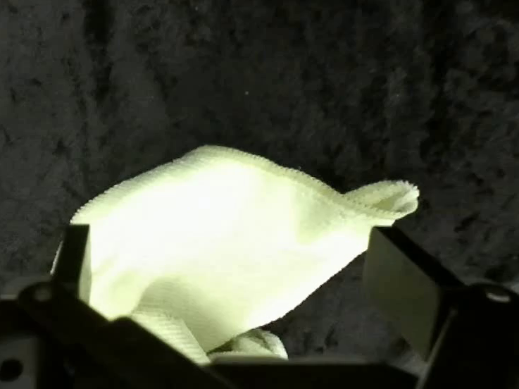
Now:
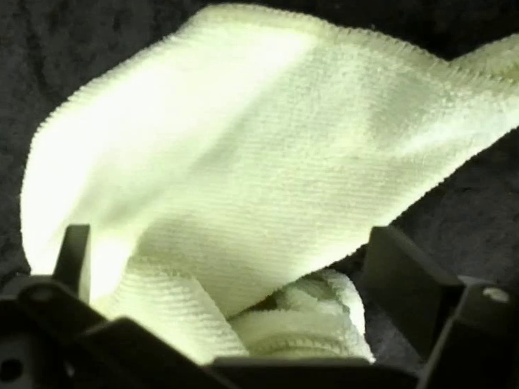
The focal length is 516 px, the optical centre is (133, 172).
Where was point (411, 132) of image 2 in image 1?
[320, 234]
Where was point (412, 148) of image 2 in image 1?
[321, 246]
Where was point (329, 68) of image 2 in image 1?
[274, 191]
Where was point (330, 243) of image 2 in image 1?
[269, 306]
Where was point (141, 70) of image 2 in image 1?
[160, 179]
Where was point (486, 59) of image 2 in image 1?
[364, 194]
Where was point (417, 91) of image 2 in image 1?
[325, 209]
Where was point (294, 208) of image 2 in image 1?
[247, 279]
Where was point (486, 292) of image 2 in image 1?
on the gripper
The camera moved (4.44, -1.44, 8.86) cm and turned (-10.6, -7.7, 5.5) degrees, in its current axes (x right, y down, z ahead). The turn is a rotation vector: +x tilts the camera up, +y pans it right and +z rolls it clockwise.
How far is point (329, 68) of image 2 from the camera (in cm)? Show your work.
Match in image 1: (274, 191)
Lens distortion: small
With the camera's turn undone = (274, 191) rotated by (10.6, 7.7, -5.5) degrees = (351, 76)
Disparity in x = 351 - 329 = 22 px
Pixels from centre = 351 - 133 = 218 px
Depth = (focal length × move right - pixels from centre × move ahead) / disparity = (516 × 4.44 - 218 × 8.86) / 22 = (2291.04 - 1931.48) / 22 = 359.56 / 22 = 16.3 cm
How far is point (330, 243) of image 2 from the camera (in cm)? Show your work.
Match in image 1: (269, 306)
Lens distortion: small
With the camera's turn undone = (269, 306) rotated by (10.6, 7.7, -5.5) degrees = (349, 194)
Disparity in y = 194 - 243 = -49 px
Pixels from centre = 194 - 172 = 22 px
Depth = (focal length × move down - pixels from centre × move ahead) / disparity = (516 × (-1.44) - 22 × 8.86) / (-49) = (-743.04 - 194.92) / (-49) = -937.96 / (-49) = 19.1 cm
